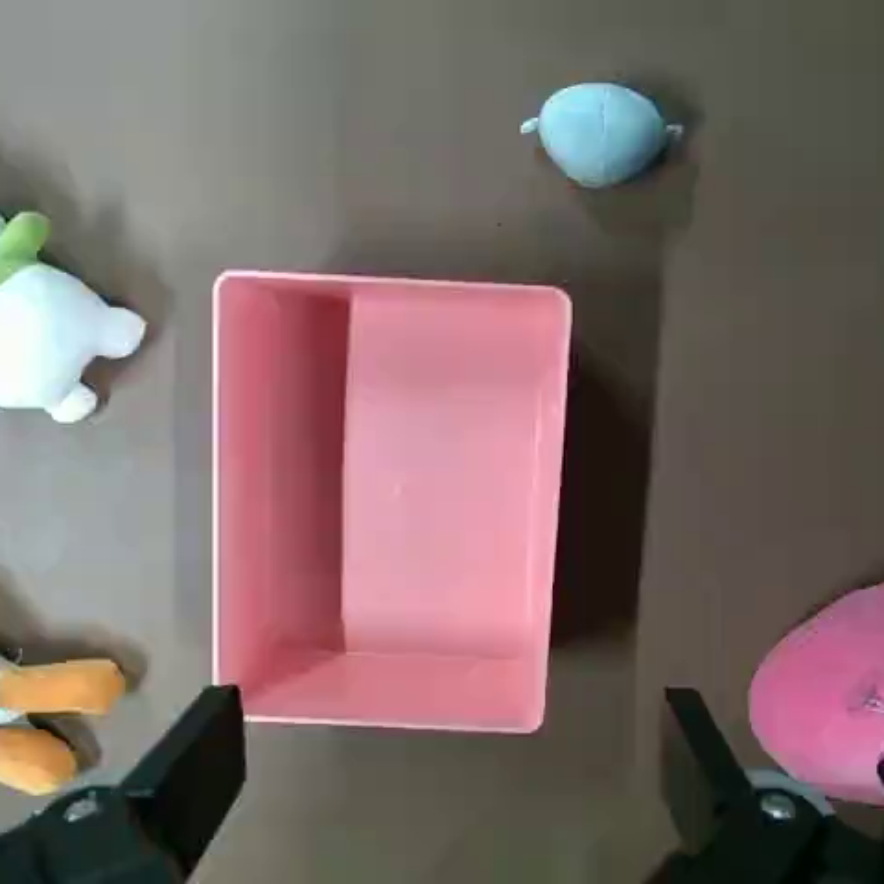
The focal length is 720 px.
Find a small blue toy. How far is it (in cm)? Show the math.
Pixel: (601, 129)
Opposite edges: (561, 90), (642, 168)
Size in pixels = √((642 − 561)² + (168 − 90)²) = 112 px
Real size ≈ 8.0 cm
Distance from the camera = focal length × real size / size in pixels = 720 × 8.0 / 112 = 51.4 cm
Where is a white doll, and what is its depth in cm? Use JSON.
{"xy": [8, 323], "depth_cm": 49.0}
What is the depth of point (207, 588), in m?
0.61
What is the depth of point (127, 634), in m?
0.62
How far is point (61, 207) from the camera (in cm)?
56.7
